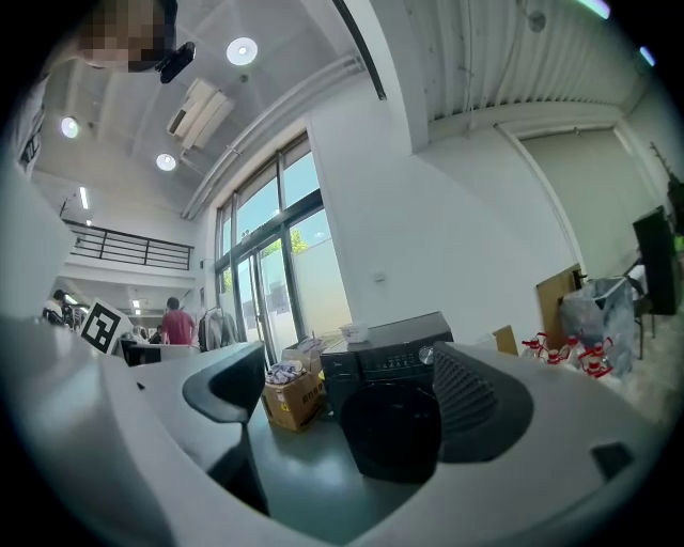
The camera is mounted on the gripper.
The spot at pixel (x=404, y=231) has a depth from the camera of 1.43 meters.
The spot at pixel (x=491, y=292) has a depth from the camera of 1.06 meters.
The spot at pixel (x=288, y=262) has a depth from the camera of 2.42 meters.
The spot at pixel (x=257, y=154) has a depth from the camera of 2.91 meters.
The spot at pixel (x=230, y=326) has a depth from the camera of 2.81 meters.
